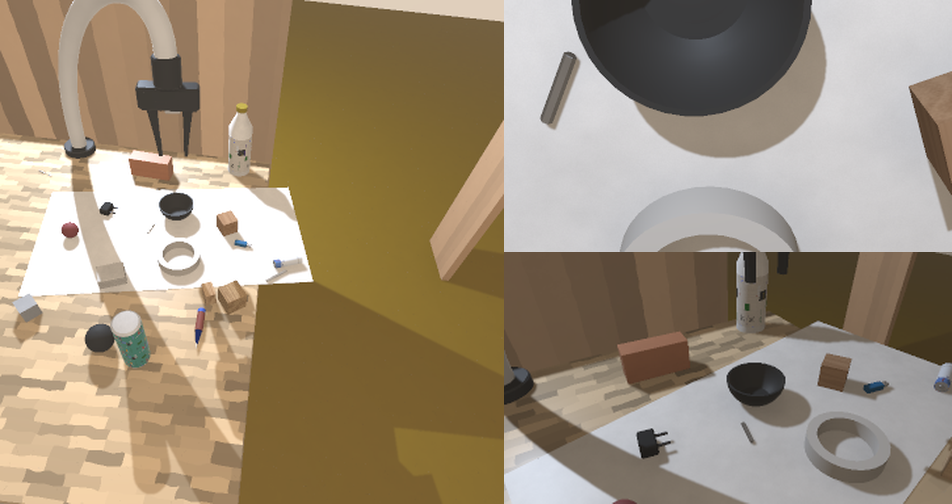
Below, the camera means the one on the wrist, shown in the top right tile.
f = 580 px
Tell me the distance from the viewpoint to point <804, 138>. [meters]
It's about 0.296 meters away.
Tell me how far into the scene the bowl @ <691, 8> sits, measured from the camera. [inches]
The camera is 10.2 inches from the bowl @ <691, 8>.
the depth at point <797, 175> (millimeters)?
It's 305 millimeters away.
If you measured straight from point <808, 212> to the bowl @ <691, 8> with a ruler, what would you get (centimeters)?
Roughly 12.9 centimeters.
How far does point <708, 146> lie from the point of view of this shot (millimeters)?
Approximately 297 millimeters.
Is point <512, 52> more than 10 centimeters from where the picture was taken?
yes
